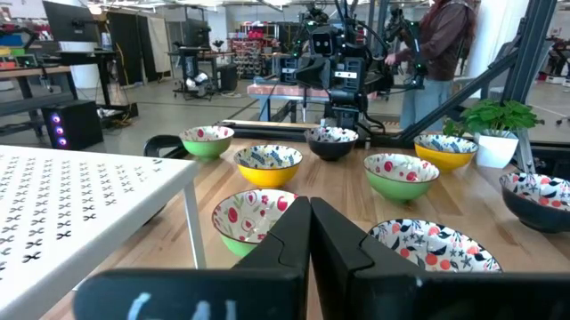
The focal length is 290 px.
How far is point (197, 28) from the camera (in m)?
4.462
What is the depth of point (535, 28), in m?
0.581
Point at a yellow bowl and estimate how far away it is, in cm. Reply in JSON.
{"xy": [440, 143], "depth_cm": 63.8}
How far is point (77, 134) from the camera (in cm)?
308.3
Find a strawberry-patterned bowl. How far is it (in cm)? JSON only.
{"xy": [412, 170], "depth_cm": 50.8}
